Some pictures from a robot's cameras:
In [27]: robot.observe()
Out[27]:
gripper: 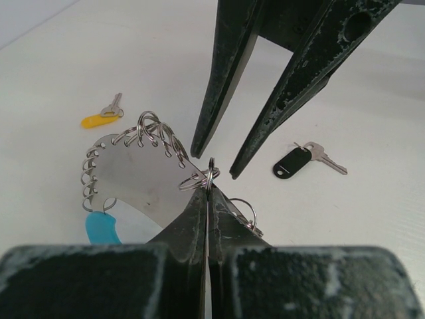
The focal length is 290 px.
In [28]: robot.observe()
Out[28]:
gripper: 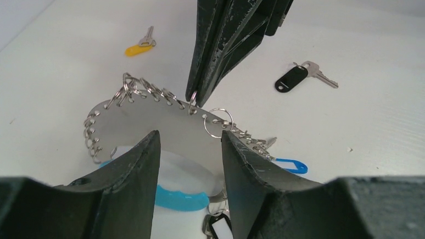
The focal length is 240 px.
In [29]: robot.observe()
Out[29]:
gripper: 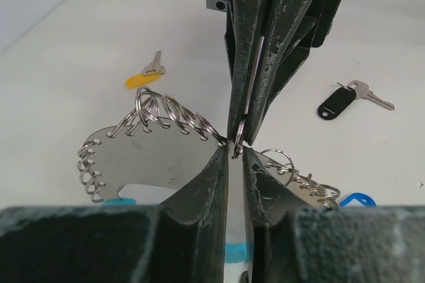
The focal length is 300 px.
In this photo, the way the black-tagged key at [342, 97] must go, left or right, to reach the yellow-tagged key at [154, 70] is left.
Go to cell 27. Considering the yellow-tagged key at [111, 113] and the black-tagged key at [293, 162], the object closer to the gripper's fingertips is the black-tagged key.
